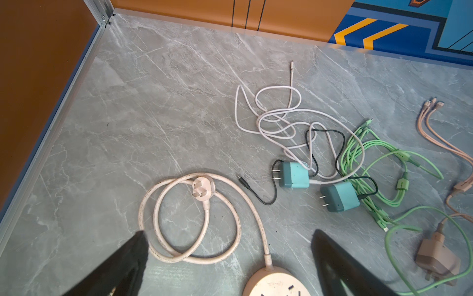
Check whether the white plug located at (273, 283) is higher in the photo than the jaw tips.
No.
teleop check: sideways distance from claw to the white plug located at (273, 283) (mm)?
Right: 61 mm.
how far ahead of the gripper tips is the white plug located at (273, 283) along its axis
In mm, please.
Around 62 mm.
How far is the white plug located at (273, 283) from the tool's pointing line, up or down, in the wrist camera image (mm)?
Down: 172 mm.
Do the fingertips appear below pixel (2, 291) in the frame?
No.
